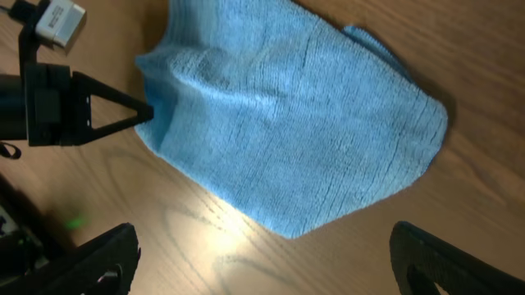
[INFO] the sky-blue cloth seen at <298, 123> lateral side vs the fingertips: right
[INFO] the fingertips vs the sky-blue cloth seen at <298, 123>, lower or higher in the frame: lower
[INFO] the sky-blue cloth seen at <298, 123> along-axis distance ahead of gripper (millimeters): 179
